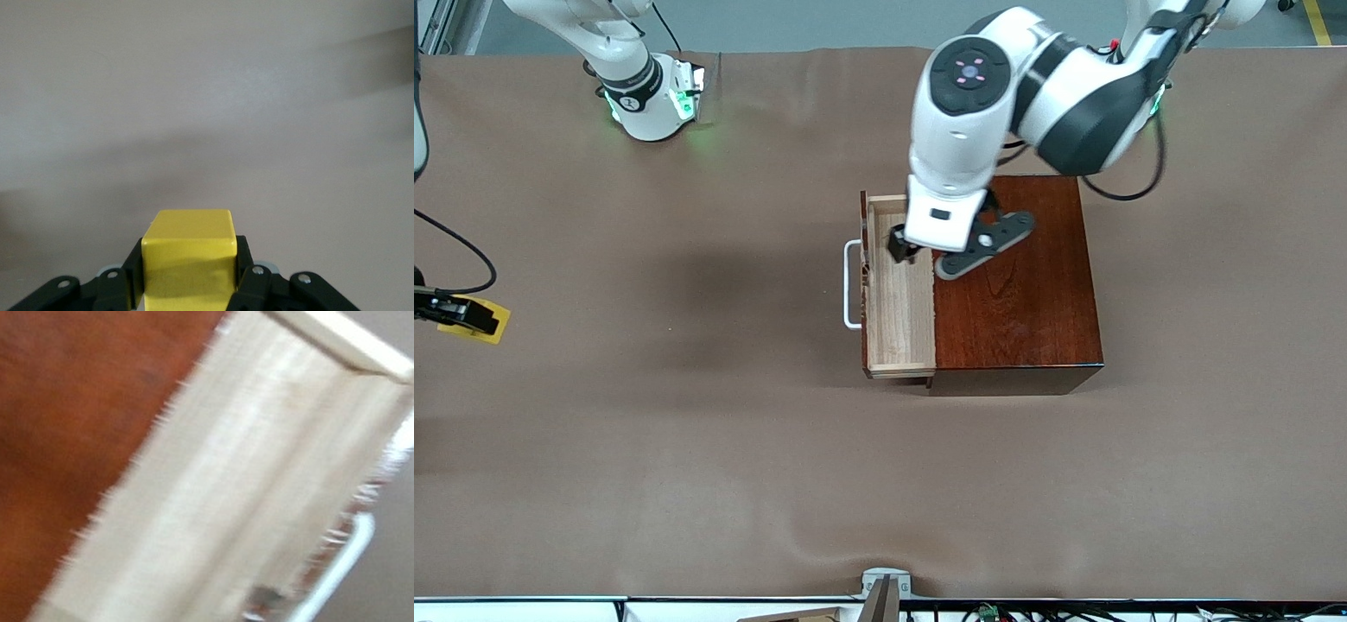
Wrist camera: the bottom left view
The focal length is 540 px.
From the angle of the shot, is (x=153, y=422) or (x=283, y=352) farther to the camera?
(x=283, y=352)

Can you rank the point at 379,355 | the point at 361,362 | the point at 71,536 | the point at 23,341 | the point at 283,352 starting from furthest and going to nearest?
1. the point at 283,352
2. the point at 361,362
3. the point at 379,355
4. the point at 71,536
5. the point at 23,341

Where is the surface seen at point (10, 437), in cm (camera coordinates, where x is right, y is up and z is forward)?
(-9.2, 1.3, 24.6)

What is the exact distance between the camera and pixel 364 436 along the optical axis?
31.2 centimetres

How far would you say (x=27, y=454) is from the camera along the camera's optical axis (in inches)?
9.77

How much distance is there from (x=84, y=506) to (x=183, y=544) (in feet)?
0.389

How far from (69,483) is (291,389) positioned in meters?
0.160

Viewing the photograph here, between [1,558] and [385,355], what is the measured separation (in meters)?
0.224

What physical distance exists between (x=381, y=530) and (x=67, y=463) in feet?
1.112

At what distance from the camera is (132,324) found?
0.787ft

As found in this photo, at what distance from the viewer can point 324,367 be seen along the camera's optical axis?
34.5 cm

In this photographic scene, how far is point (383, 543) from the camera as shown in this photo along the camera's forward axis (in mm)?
506

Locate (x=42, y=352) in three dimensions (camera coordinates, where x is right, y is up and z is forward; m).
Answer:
(-0.075, 0.052, 0.239)

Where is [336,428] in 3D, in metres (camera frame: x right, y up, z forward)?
(0.076, 0.023, 0.334)

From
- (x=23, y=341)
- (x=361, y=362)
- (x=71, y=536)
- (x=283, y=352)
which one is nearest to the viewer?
(x=23, y=341)

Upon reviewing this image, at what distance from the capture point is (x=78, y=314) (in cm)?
23.7

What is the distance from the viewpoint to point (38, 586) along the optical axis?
0.263 metres

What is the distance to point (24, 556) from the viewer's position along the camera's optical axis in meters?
0.259

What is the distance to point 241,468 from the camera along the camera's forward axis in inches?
13.97

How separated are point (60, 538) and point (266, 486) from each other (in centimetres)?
14.9

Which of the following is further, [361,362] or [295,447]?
[295,447]

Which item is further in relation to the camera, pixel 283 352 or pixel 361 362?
pixel 283 352

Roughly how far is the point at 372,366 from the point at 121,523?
18.0cm
